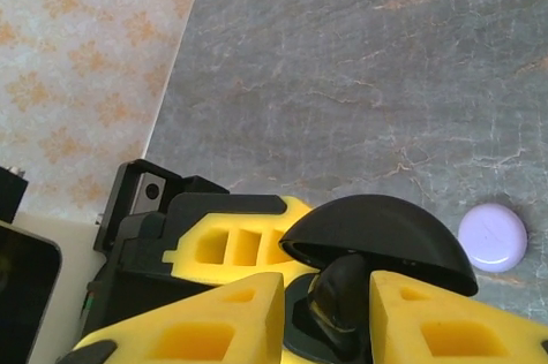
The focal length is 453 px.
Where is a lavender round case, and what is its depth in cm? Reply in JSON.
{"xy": [492, 235], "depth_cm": 32.5}
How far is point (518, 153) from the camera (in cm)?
34.4
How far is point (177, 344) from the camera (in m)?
0.070
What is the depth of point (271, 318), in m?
0.075
